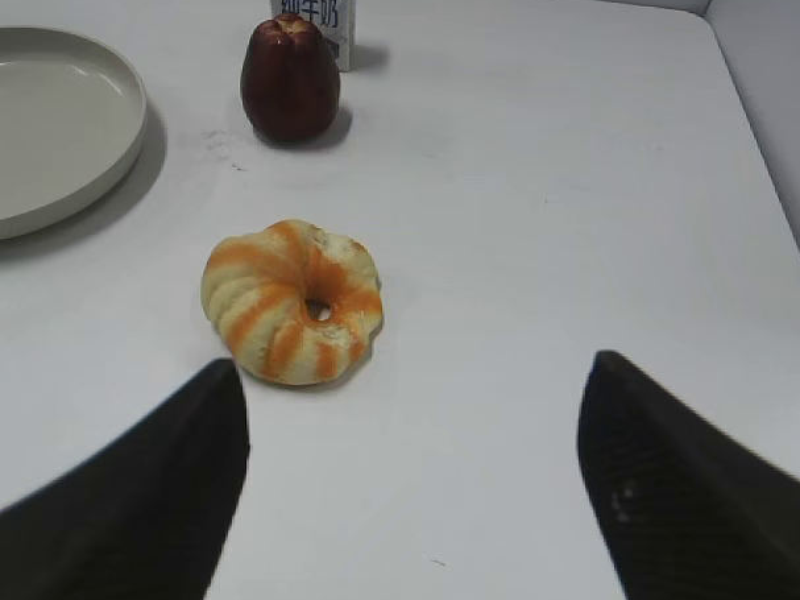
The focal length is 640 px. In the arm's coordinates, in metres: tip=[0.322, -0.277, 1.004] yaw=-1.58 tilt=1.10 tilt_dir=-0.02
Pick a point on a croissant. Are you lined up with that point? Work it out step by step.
Croissant: pixel (293, 319)
Where the gripper would land if lowered vertically: below the picture
Error right in the picture ≈ -0.061 m
Error up in the picture ≈ 0.142 m
Picture right, in the arm's axes = (cos(yaw), sin(yaw)) = (cos(-1.58), sin(-1.58)) = (-0.009, -1.000)
Picture up, in the arm's axes = (-sin(yaw), cos(yaw)) = (1.000, -0.009)
Move = error right * picture right + error up * picture up = -0.061 * (-0.009, -1.000) + 0.142 * (1.000, -0.009) = (0.143, 0.060) m
New position = tip + move = (0.322, -0.277) + (0.143, 0.060) = (0.465, -0.217) m
Distance to move = sqrt(0.143^2 + 0.060^2) = 0.155 m
Lined up (within 0.02 m)? 0.155 >= 0.02, so no
